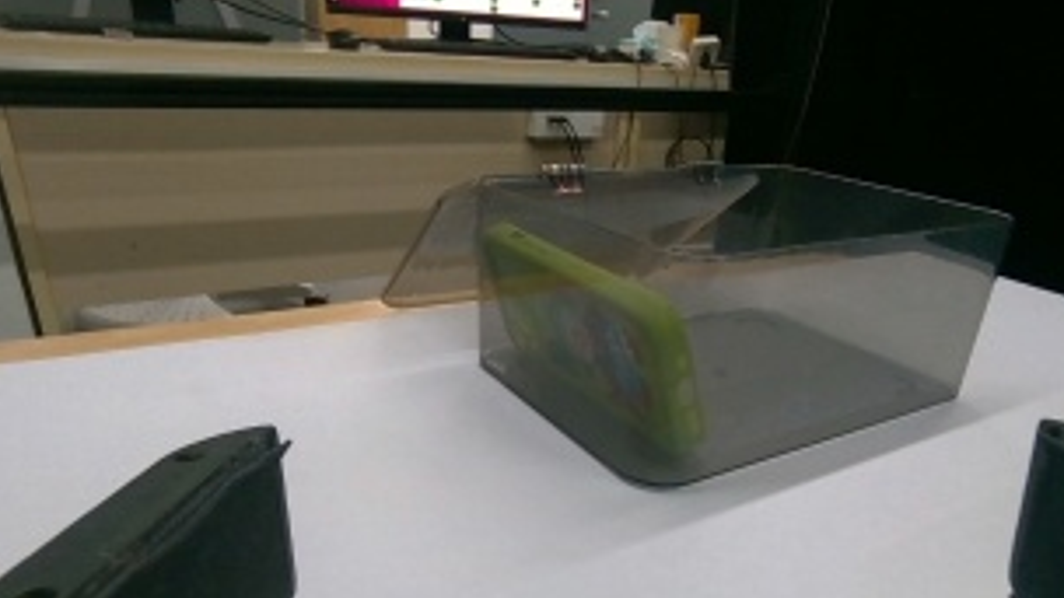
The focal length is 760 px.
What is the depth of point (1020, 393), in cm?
43.0
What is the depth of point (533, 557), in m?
0.27
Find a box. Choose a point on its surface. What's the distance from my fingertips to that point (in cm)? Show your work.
Where the fingertips would meet: at (636, 455), depth ≈ 11.4 cm
Box: at (806, 316), depth ≈ 31.3 cm
Forward = object depth - fingertip depth = 31.3 - 11.4 = 19.9 cm
Right of the fingertips ≈ 8.7 cm
Down from the fingertips ≈ -4.4 cm
Straight-line distance = √(forward² + right² + down²) = √(19.9² + 8.7² + (-4.4)²) = 22.2 cm
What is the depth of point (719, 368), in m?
0.30
